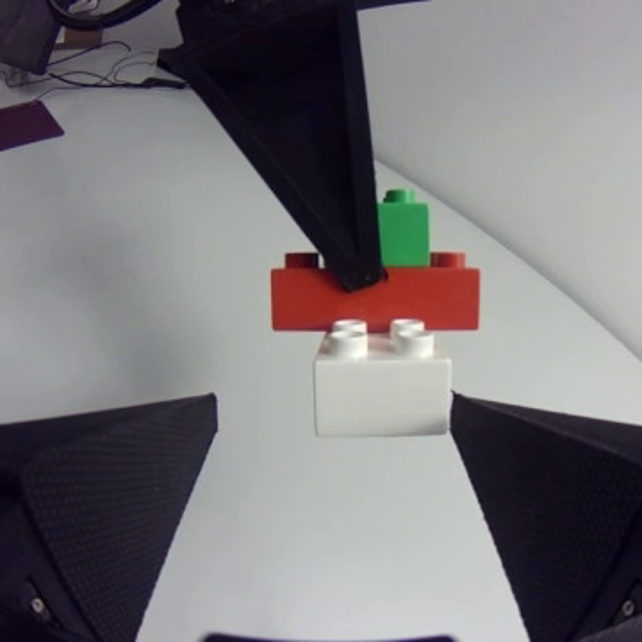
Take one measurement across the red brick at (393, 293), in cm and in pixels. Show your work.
Real span ≈ 6.3 cm
Endpoints: (271, 292), (478, 295)
Span in pixels = √((478 − 271)² + (295 − 292)²) = 207 px
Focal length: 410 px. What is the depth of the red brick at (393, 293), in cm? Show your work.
Depth = focal length × real span ÷ span in pixels = 410 × 6.3 ÷ 207 = 12.5 cm
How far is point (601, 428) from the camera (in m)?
0.060
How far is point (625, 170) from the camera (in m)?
0.492
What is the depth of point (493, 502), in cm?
8.4
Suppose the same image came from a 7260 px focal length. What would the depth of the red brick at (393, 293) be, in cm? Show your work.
Depth = focal length × real span ÷ span in pixels = 7260 × 6.3 ÷ 207 = 221.0 cm
